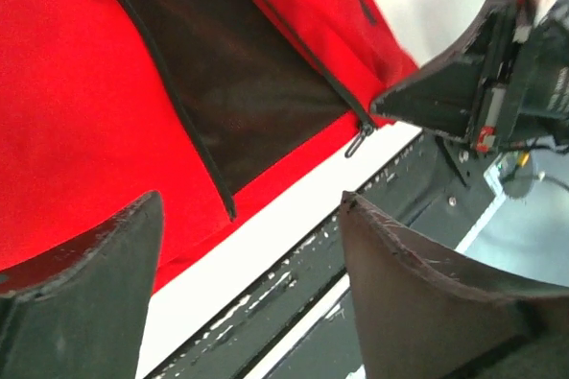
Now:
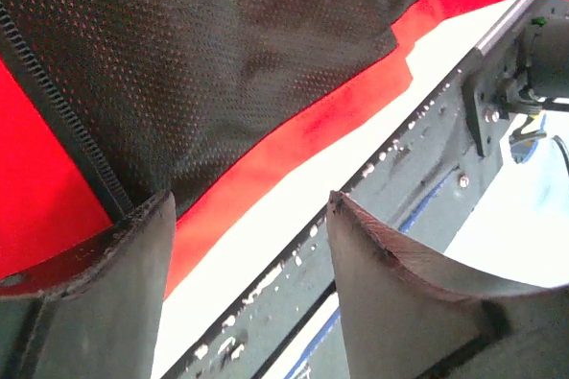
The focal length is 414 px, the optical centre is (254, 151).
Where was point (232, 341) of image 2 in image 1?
[289, 276]
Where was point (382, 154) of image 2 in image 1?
[377, 177]
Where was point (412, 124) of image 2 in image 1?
[397, 161]
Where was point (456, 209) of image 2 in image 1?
[453, 223]
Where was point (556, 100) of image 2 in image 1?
[520, 143]
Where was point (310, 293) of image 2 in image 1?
[337, 259]
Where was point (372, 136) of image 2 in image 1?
[367, 166]
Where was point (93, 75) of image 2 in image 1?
[215, 129]
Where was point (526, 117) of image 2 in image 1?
[512, 162]
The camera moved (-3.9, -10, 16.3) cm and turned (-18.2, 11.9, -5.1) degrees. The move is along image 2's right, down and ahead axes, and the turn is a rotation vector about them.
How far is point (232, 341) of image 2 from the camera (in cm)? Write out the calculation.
Match in image 1: (289, 276)
Lens distortion: small
With the camera's turn undone = (289, 276) rotated by (18.2, -11.9, 5.1) degrees = (197, 140)
Shift in y = 140 - 341 = -201 px
Pixels from centre = 140 - 151 = -11 px
Depth = (focal length × move down - pixels from centre × move ahead) / shift = (414 × (-10) - (-11) × 16.3) / (-201) = (-4140 - (-179.3)) / (-201) = -3960.7 / (-201) = 19.7 cm
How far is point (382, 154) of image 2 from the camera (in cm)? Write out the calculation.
Match in image 1: (377, 177)
Lens distortion: small
With the camera's turn undone = (377, 177) rotated by (18.2, -11.9, 5.1) degrees = (292, 51)
Shift in y = 51 - 154 = -103 px
Pixels from centre = 51 - 151 = -100 px
Depth = (focal length × move down - pixels from centre × move ahead) / shift = (414 × (-10) - (-100) × 16.3) / (-103) = (-4140 - (-1630)) / (-103) = -2510 / (-103) = 24.4 cm
